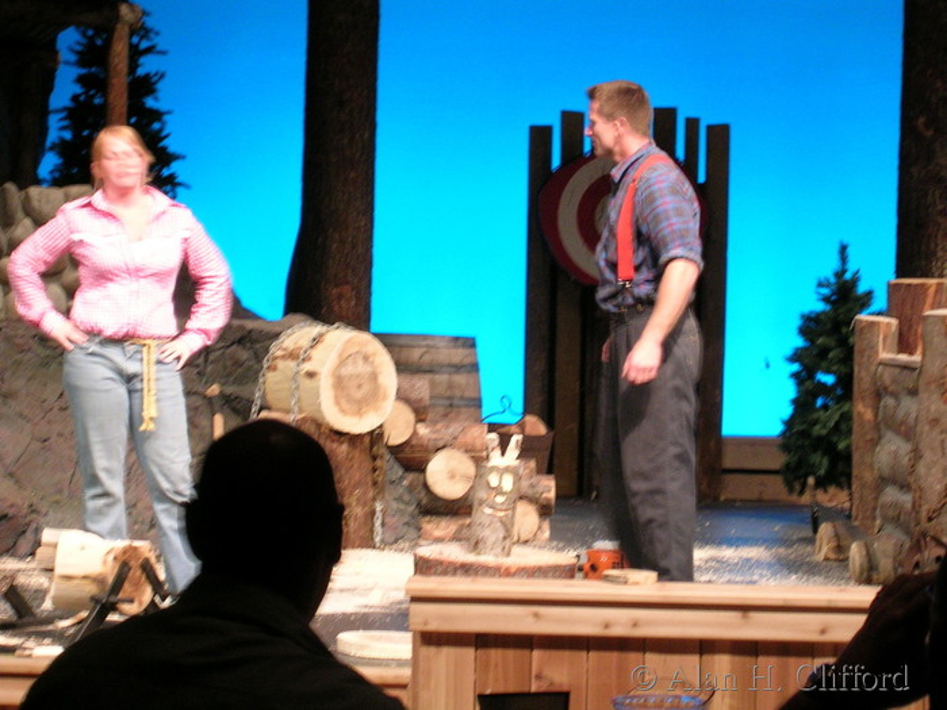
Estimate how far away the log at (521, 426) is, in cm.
1210.0
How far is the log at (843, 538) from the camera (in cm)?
1140.0
